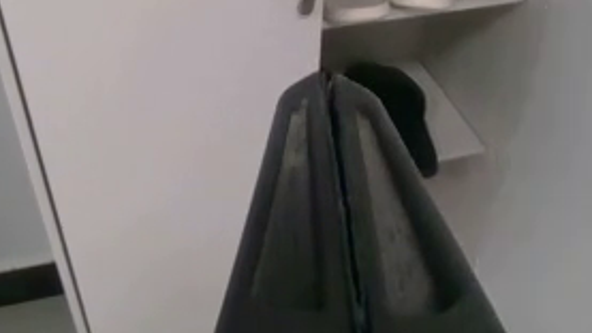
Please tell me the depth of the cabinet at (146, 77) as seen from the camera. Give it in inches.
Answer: Somewhere near 22.6 in.
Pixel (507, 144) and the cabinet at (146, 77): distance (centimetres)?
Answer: ~44.5 cm
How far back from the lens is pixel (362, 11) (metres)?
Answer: It's 0.672 m away.
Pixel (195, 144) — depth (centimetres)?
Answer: 63.7 cm.
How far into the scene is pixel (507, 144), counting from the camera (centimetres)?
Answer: About 81.9 cm from the camera.
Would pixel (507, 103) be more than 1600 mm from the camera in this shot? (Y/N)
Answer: N
